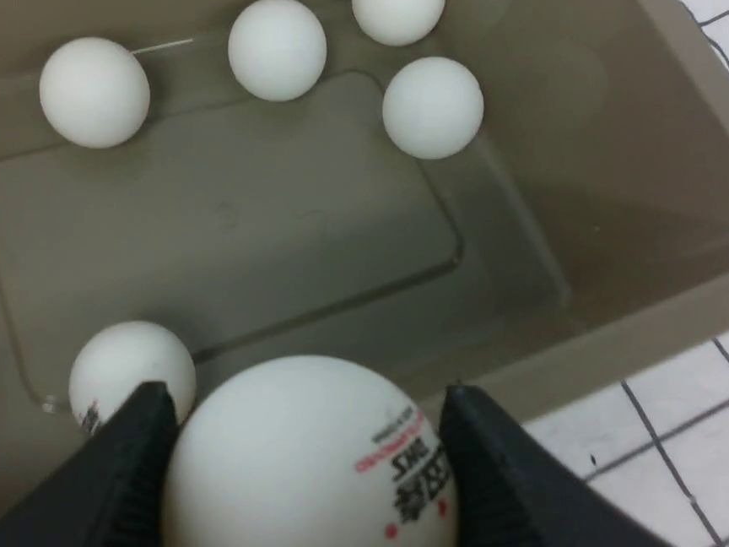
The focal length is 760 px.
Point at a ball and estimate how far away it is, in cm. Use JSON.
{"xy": [310, 459], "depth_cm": 8.6}
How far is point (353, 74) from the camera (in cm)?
33.3
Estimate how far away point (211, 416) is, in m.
0.097
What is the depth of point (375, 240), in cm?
29.9
